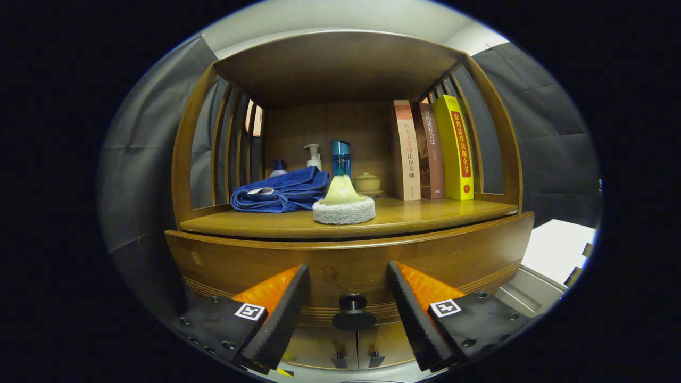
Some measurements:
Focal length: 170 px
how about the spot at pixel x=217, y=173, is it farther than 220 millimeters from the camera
yes
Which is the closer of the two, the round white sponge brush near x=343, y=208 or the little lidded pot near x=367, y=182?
the round white sponge brush
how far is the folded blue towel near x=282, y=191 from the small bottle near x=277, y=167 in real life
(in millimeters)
about 258 millimeters
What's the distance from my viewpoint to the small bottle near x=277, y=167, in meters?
about 0.521 meters
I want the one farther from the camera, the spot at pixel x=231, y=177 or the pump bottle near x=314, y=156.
the pump bottle near x=314, y=156
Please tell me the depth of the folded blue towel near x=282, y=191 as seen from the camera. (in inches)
about 12.0 inches
